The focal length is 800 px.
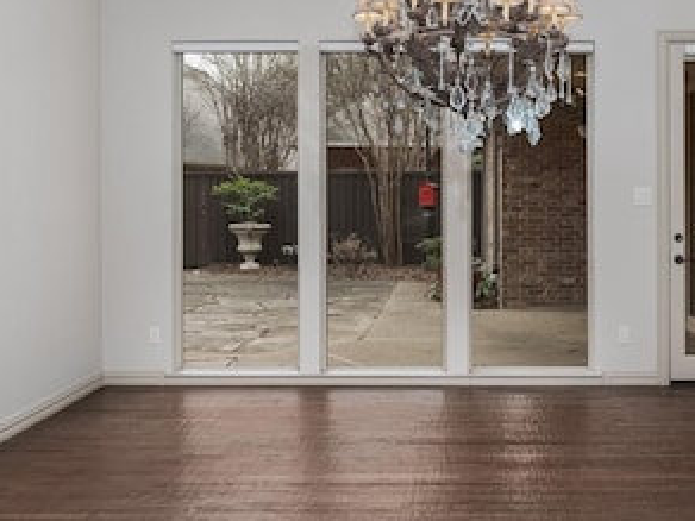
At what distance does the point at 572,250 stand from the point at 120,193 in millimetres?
3698

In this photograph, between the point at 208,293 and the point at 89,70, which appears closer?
the point at 89,70

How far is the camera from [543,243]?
6.92m

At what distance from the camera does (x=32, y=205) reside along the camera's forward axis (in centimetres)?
461

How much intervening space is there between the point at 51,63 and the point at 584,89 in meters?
3.43

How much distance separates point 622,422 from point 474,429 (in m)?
0.85

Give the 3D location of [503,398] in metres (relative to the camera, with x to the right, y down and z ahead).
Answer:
(0.98, 0.85, 5.05)

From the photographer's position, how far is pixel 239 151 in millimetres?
5745

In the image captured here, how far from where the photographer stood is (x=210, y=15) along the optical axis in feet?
17.4

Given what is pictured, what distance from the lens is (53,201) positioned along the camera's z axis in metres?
4.85

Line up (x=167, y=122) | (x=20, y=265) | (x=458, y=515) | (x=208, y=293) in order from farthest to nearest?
(x=208, y=293)
(x=167, y=122)
(x=20, y=265)
(x=458, y=515)

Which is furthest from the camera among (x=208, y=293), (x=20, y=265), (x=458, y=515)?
(x=208, y=293)

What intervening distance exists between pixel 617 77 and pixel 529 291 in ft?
8.12

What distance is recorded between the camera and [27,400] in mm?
4685

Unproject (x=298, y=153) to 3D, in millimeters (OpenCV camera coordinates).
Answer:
(-317, -727, 5377)

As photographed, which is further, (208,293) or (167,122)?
(208,293)

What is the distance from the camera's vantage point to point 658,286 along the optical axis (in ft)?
16.9

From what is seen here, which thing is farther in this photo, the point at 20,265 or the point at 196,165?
the point at 196,165

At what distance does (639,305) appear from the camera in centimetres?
520

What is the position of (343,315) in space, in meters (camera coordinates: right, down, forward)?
(-0.01, 0.42, 6.49)

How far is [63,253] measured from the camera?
4995 mm

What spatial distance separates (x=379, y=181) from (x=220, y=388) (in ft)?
5.76

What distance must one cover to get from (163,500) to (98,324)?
2.22 m
